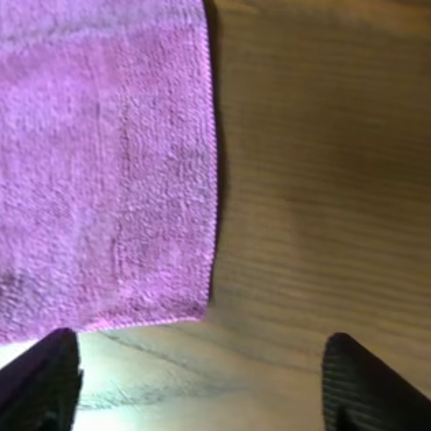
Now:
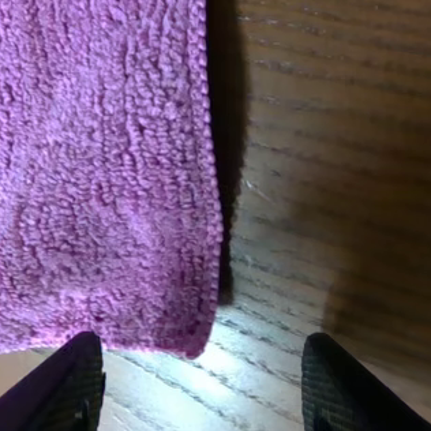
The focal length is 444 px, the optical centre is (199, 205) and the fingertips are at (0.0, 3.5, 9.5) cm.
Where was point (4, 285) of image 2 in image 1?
[97, 283]
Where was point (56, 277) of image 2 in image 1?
[128, 279]
